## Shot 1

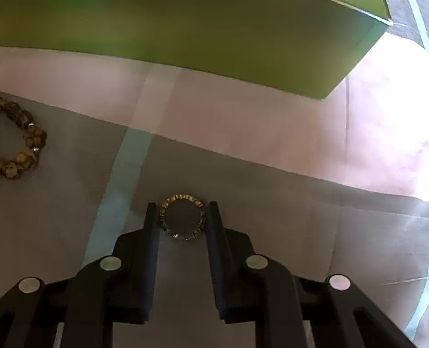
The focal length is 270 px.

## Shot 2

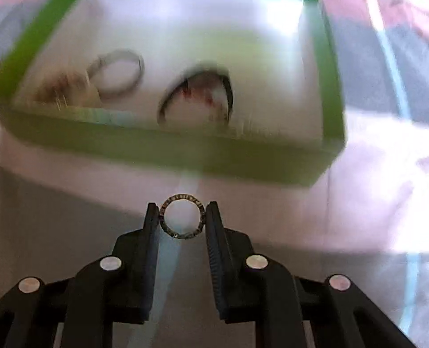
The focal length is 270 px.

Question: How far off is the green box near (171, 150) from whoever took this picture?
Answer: 17.8 centimeters

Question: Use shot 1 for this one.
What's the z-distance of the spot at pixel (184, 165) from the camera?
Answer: 13.5 centimeters

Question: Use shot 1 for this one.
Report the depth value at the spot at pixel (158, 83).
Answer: 14.1 centimeters

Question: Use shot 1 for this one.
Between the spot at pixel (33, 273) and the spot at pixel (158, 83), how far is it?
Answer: 12.6 centimeters

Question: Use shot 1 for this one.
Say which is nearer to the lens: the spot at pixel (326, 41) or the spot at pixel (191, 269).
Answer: the spot at pixel (326, 41)

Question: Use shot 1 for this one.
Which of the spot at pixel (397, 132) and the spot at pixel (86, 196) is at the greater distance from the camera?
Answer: the spot at pixel (397, 132)

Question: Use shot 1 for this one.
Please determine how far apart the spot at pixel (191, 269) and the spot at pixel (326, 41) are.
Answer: 11.9 centimeters

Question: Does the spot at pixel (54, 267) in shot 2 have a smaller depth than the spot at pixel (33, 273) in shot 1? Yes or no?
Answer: no

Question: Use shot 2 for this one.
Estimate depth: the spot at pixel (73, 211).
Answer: 20.0 centimeters

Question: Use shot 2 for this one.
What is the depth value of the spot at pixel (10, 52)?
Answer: 17.8 centimeters

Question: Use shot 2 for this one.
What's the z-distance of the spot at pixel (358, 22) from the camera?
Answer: 28.7 centimeters

